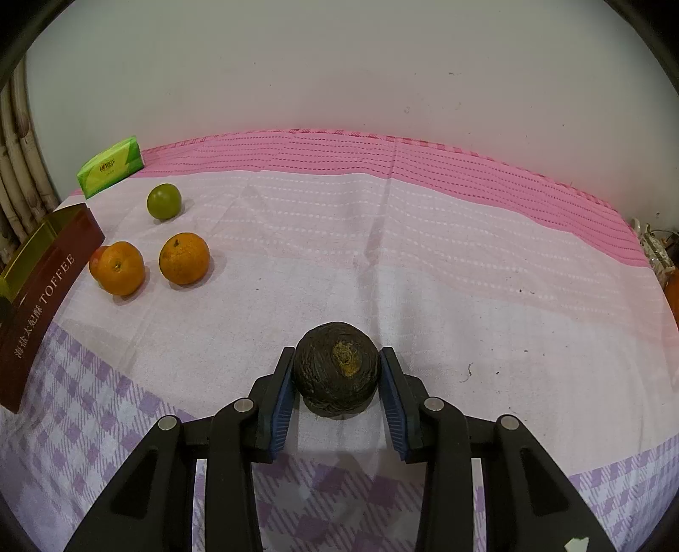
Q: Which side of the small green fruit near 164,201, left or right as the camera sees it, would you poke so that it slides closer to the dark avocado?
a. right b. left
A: b
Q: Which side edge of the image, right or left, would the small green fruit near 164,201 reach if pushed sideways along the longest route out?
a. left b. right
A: b
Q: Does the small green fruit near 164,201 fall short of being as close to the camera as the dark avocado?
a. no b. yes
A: b
